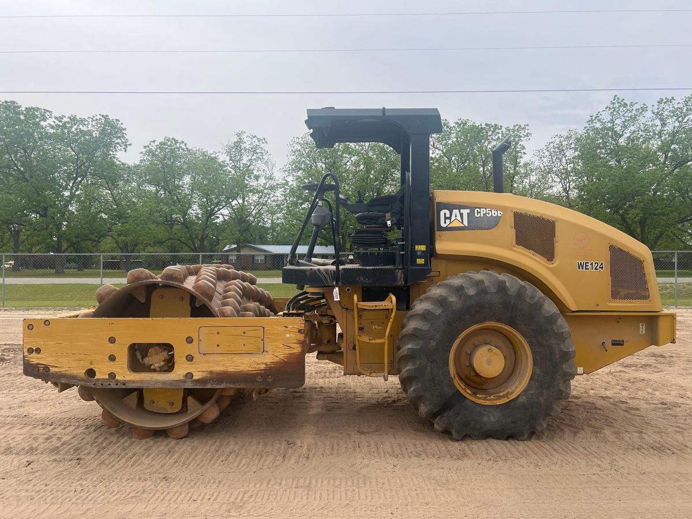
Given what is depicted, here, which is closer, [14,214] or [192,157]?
[14,214]

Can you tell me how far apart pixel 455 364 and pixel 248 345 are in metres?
1.72

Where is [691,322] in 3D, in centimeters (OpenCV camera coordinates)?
(775, 142, 1082)

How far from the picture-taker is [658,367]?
6793mm

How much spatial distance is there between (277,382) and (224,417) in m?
1.04

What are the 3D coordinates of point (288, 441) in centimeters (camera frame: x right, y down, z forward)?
(-48, 151, 401)

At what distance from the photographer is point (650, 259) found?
4398mm

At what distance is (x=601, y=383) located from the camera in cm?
589

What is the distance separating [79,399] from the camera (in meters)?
5.15

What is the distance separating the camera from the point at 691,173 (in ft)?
100

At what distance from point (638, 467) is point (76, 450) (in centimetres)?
433

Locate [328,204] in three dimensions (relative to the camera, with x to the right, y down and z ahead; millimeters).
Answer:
(-150, -487, 4262)

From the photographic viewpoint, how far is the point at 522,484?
3.29 meters

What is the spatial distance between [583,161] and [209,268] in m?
36.3

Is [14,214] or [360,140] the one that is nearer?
[360,140]

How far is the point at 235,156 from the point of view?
45750mm

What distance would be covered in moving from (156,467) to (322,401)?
1946 millimetres

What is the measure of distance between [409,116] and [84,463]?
3.81 metres

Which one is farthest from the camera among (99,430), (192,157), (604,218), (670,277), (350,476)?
(192,157)

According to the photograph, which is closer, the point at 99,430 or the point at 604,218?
the point at 99,430

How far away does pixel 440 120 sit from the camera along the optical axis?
14.1 ft

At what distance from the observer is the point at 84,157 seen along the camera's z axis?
36.8m

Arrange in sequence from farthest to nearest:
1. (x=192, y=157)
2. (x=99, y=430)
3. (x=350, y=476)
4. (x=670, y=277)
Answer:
(x=192, y=157)
(x=670, y=277)
(x=99, y=430)
(x=350, y=476)
